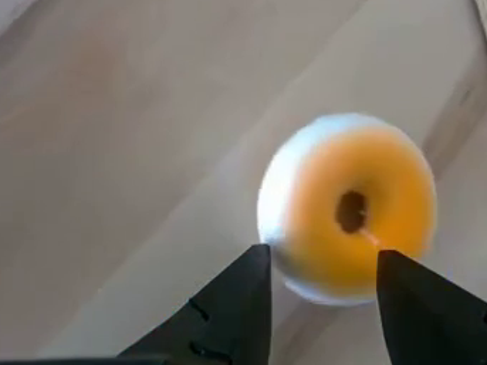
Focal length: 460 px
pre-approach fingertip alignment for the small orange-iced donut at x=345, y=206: 0.00 m to the right, 0.01 m up
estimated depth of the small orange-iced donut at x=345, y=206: 0.12 m
